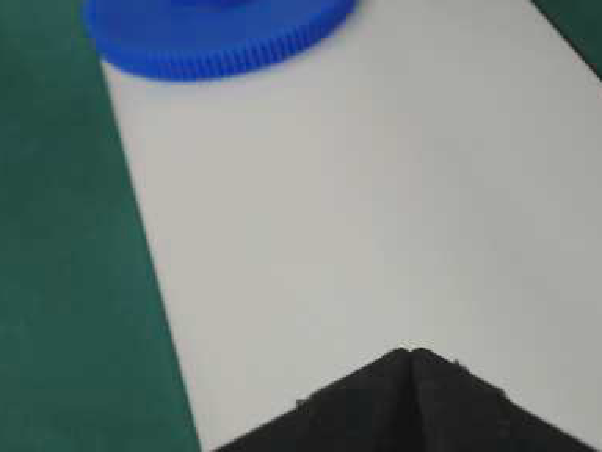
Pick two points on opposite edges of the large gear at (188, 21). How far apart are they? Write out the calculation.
Physical span ≈ 13.5 cm
Opposite edges: (85, 21), (342, 21)
Apparent span = 342 - 85 = 257 px
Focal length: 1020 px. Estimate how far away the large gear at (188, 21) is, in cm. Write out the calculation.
Depth = focal length × physical span / apparent span = 1020 × 13.5 / 257 = 53.6 cm
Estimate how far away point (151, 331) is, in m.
0.406
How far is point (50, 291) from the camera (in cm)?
43.8
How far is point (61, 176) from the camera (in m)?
0.484
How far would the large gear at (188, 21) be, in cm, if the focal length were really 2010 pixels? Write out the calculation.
Depth = focal length × physical span / apparent span = 2010 × 13.5 / 257 = 105.6 cm
